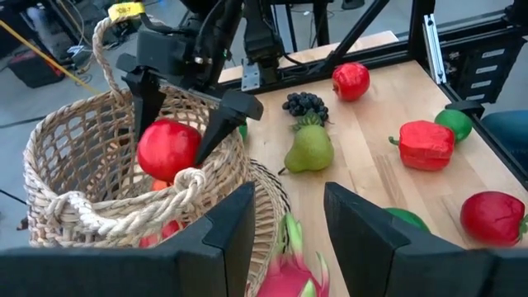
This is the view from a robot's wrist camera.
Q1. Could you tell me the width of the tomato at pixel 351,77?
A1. 7.6 cm.

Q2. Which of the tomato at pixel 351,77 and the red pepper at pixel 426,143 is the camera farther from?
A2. The tomato.

